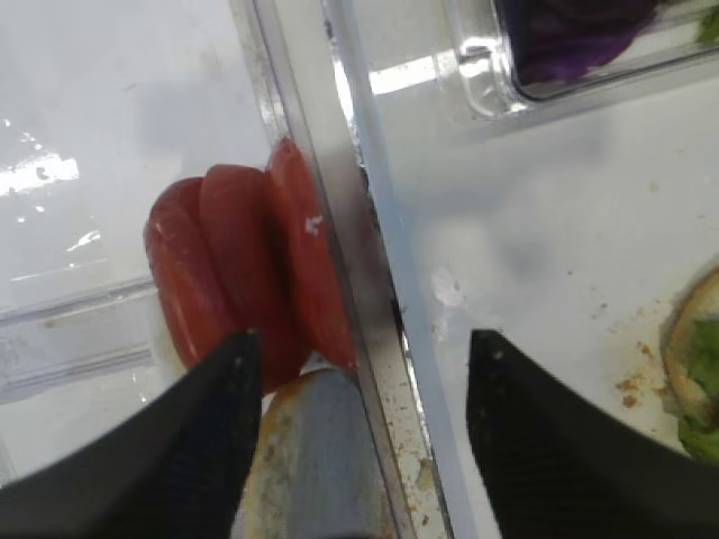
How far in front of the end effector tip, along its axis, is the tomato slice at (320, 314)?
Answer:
Approx. 4.8 centimeters.
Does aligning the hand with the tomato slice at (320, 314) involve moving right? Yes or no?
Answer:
No.
